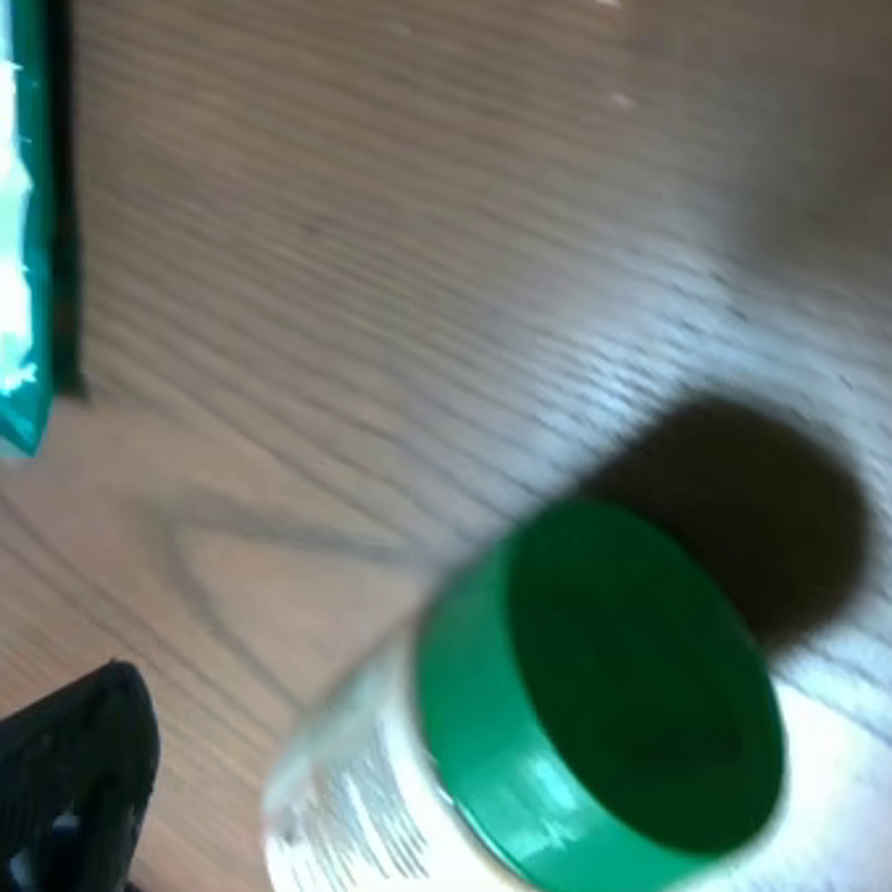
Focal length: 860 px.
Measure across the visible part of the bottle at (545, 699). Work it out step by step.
True span: about 8.2 cm
Endpoints: (327, 699), (774, 699)
Apparent span = 774 - 327 = 447 px
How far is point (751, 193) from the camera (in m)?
0.149
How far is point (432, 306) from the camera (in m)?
0.186
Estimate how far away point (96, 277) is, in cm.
23.2
